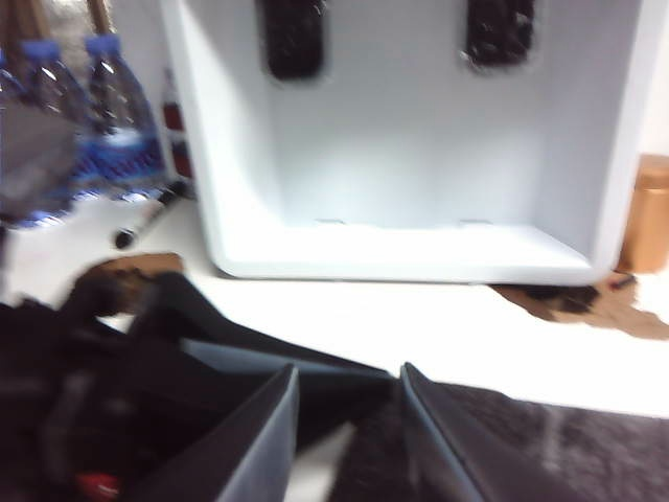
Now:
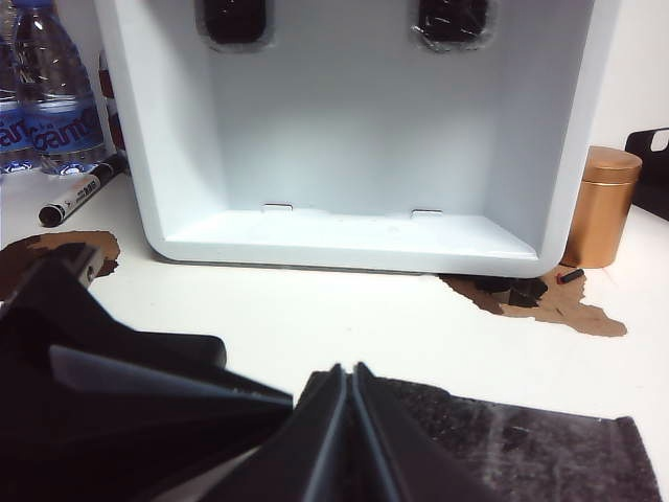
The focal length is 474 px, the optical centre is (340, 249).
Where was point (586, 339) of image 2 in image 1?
[640, 343]
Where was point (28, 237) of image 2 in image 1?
[105, 261]
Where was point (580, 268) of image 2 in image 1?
[633, 274]
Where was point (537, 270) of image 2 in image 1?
[589, 277]
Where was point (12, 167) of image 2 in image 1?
[83, 197]
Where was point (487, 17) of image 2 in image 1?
[532, 39]
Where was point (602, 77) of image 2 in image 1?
[644, 88]
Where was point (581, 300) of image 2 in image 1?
[634, 306]
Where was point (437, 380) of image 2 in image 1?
[493, 383]
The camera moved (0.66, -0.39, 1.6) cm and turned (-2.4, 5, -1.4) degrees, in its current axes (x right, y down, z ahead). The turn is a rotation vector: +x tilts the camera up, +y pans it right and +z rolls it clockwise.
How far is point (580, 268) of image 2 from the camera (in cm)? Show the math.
Match in image 1: (633, 274)
Lens distortion: small
With the camera's turn undone = (633, 274) rotated by (2.4, -5, 1.4) degrees = (578, 260)
Disparity in y = 260 - 268 = -8 px, too small to triangulate
Depth: about 28.0 cm
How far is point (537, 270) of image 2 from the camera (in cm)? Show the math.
Match in image 1: (589, 277)
Lens distortion: small
With the camera's turn undone = (589, 277) rotated by (2.4, -5, 1.4) degrees = (538, 262)
Disparity in y = 262 - 270 = -8 px, too small to triangulate
Depth: about 26.2 cm
